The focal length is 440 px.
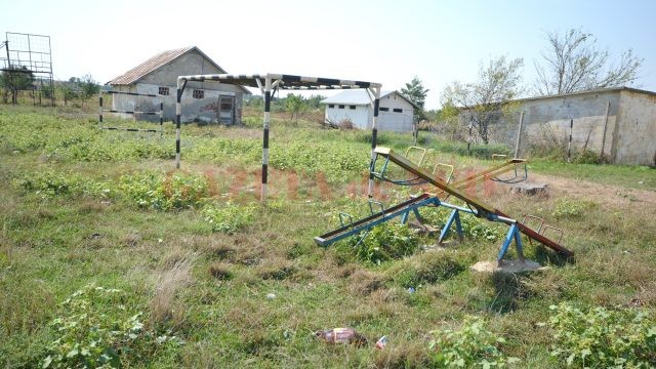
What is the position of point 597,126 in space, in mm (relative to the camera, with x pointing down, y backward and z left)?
(-2081, -15828, -9667)

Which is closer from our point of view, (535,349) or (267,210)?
(535,349)

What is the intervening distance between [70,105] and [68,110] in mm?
6132

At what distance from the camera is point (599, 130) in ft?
51.7

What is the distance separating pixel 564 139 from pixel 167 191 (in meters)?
15.3

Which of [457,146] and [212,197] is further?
[457,146]

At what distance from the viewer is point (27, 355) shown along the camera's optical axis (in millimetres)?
2588

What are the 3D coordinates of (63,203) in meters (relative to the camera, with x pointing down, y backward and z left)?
(0.25, -5.89, 3.54)

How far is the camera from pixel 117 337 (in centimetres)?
271

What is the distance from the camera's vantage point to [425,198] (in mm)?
5230

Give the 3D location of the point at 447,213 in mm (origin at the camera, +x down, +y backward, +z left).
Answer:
(402, -6066, -1644)

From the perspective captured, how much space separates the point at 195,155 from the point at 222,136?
585 centimetres

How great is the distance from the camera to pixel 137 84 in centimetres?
2241

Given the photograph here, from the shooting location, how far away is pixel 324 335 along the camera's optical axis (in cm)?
313

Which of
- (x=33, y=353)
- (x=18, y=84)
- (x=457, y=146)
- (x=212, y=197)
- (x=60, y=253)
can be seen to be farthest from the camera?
(x=18, y=84)

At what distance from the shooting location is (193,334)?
3.02 metres

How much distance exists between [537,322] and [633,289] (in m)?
1.50

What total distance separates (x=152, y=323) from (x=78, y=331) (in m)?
0.47

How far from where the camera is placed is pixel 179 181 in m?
6.68

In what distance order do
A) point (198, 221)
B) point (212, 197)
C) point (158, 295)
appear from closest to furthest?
point (158, 295) < point (198, 221) < point (212, 197)

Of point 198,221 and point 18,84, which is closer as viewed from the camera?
point 198,221

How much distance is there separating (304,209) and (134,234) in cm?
250

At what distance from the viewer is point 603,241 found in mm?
5719
